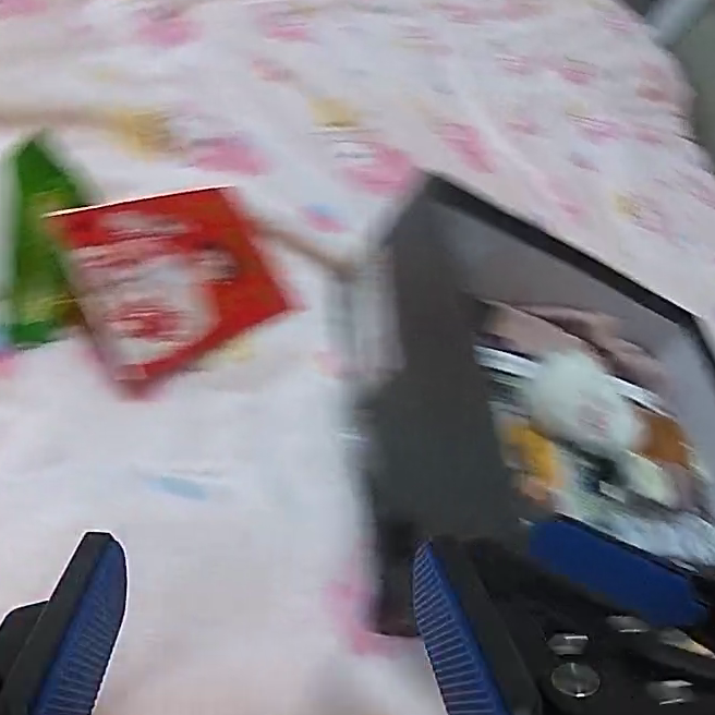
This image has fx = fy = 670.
If a robot sorting these two by position mixed up its rule and ordered them right-to-left instead of left-to-right, which comes first, the red packet at x=172, y=286 or the green packet at x=31, y=244? Answer: the red packet
If the frame were rotated by two half-turns, where would the red packet at x=172, y=286 sit relative to the green packet at x=31, y=244, right or left? Answer: right
